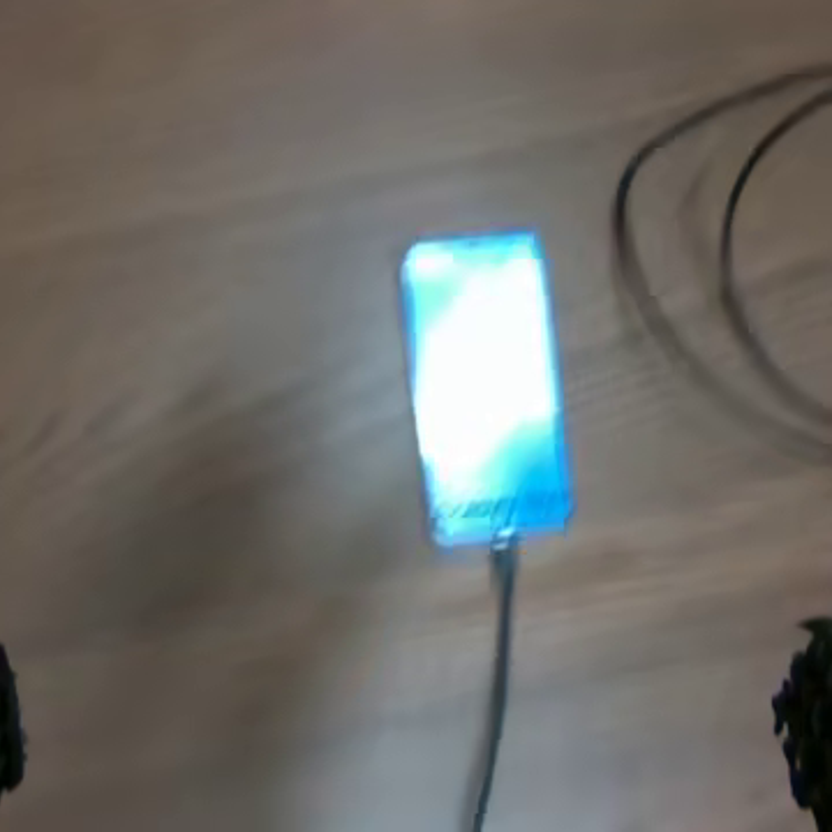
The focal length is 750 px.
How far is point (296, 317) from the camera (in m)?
0.405
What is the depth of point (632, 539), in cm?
41.1
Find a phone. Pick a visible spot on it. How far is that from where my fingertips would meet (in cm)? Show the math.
Where the fingertips would meet: pixel (373, 683), depth ≈ 9.5 cm
Phone: pixel (474, 278), depth ≈ 40.3 cm
Forward = object depth - fingertip depth = 40.3 - 9.5 = 30.8 cm
Right of the fingertips ≈ 5.1 cm
Down from the fingertips ≈ -10.8 cm
Distance = √(forward² + right² + down²) = √(30.8² + 5.1² + (-10.8)²) = 33.0 cm
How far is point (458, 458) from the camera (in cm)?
39.9
